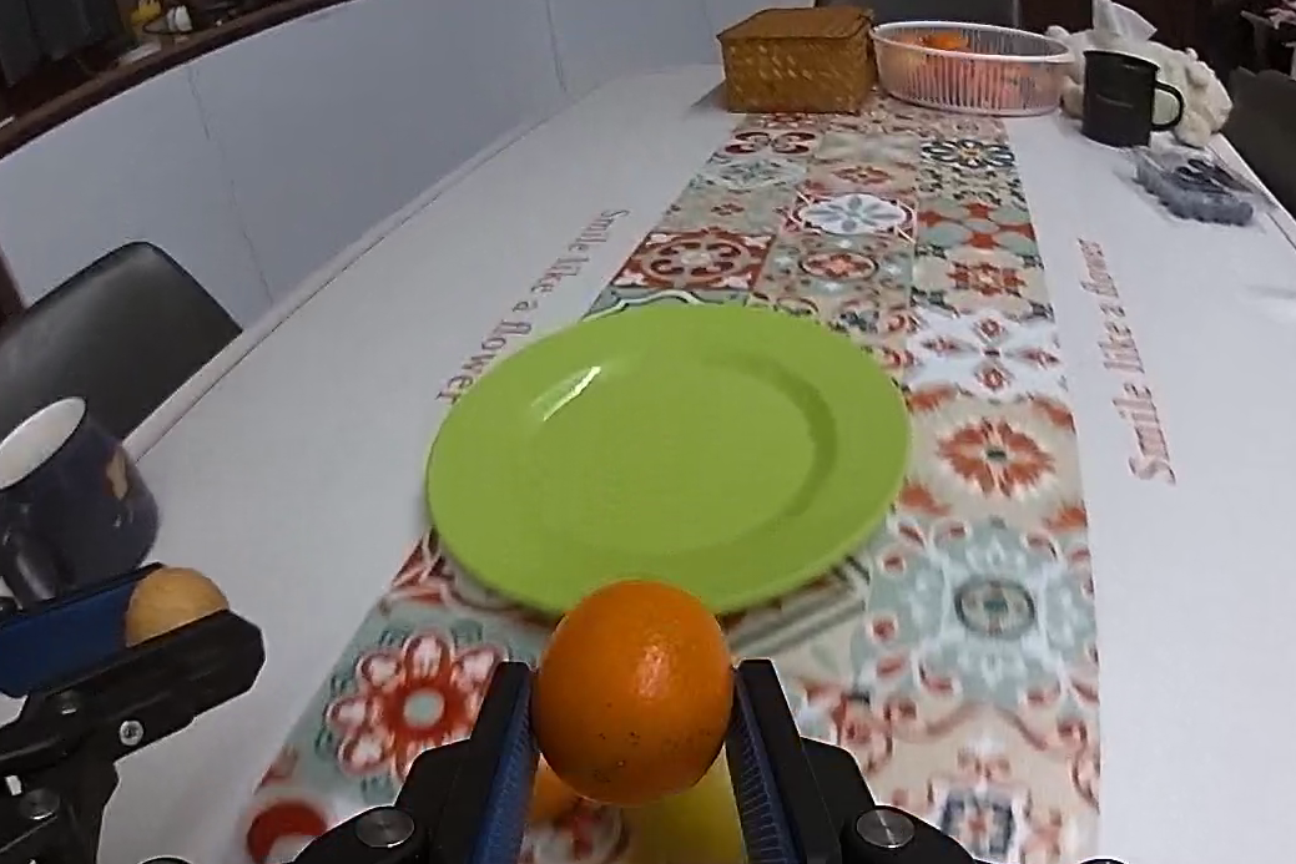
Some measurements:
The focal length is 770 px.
Please state where the dark blue mug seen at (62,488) is relative to the camera as three numbers (x, y, z) in inches, using axes x right, y down, z forward.
=> (-11.5, 0.2, 12.4)
